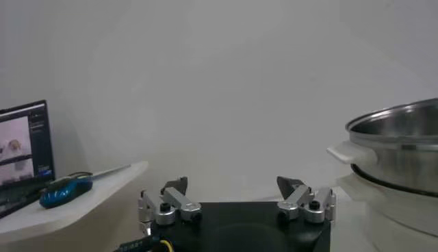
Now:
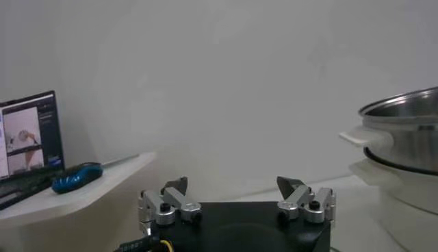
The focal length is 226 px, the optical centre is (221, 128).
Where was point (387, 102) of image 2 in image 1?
[372, 116]
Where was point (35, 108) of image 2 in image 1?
[25, 117]
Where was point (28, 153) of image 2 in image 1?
[18, 163]
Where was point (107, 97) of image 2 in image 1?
[99, 106]
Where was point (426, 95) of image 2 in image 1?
[409, 110]
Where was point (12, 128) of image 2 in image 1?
[2, 137]
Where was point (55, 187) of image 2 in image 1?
[43, 201]
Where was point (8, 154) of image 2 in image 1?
out of view
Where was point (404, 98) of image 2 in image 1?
[389, 113]
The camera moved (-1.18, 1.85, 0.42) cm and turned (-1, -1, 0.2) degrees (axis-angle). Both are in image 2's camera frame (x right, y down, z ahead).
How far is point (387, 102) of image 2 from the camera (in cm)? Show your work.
In image 1: (372, 116)
Lens distortion: small
Without the rotation = (372, 116) rotated by (1, 1, -0.2) degrees = (378, 111)
Disparity in x = 378 - 387 = -9 px, too small to triangulate
Estimated depth ≈ 43.5 cm
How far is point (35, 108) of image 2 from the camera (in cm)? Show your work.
In image 1: (25, 117)
Lens distortion: small
Without the rotation = (25, 117) rotated by (1, 1, -0.2) degrees = (32, 114)
Disparity in y = 114 - 108 = 6 px, too small to triangulate
Estimated depth ≈ 65.1 cm
